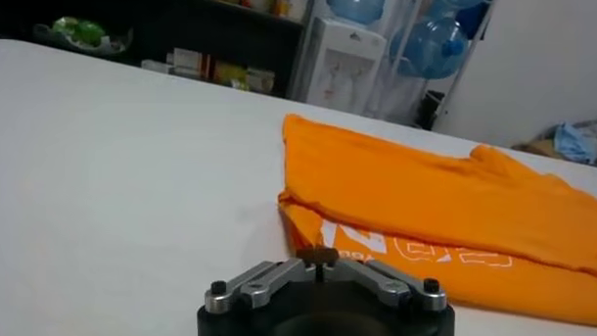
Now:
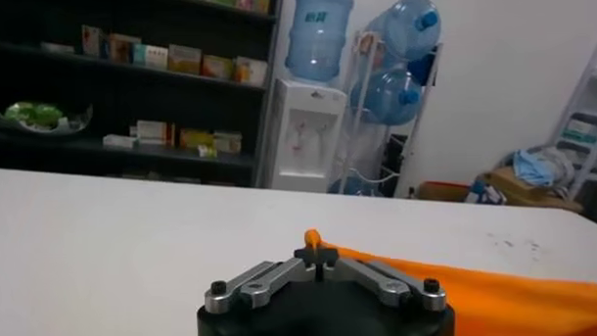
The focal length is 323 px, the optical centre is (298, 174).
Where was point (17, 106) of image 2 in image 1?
[63, 20]
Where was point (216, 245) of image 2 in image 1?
[245, 133]
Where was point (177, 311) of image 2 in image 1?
[207, 169]
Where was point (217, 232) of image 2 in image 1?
[246, 124]
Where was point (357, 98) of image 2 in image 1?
[397, 46]
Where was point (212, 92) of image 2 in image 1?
[250, 26]
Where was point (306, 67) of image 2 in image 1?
[348, 5]
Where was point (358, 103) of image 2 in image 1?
[398, 51]
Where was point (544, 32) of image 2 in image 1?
out of view
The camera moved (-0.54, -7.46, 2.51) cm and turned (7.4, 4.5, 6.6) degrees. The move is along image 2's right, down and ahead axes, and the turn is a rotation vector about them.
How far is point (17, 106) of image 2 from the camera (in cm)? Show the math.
Same point in image 1: (63, 20)
Lens distortion: small
Without the rotation = (63, 20) rotated by (-7.4, -4.5, -6.6) degrees = (20, 90)
Shift in y = 90 − 106 = -16 px
Pixels from centre = 90 − 174 = -84 px
Depth = (focal length × move down − pixels from centre × move ahead) / shift = (323 × (-7.46) − (-84) × 2.51) / (-16) = (-2409.58 − (-210.84)) / (-16) = -2198.74 / (-16) = 137.4 cm
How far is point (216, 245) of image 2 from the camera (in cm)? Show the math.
Same point in image 1: (245, 133)
Lens distortion: small
Without the rotation = (245, 133) rotated by (-7.4, -4.5, -6.6) degrees = (217, 182)
Shift in y = 182 − 245 = -63 px
Pixels from centre = 182 − 174 = 8 px
Depth = (focal length × move down − pixels from centre × move ahead) / shift = (323 × (-7.46) − 8 × 2.51) / (-63) = (-2409.58 − 20.08) / (-63) = -2429.66 / (-63) = 38.6 cm
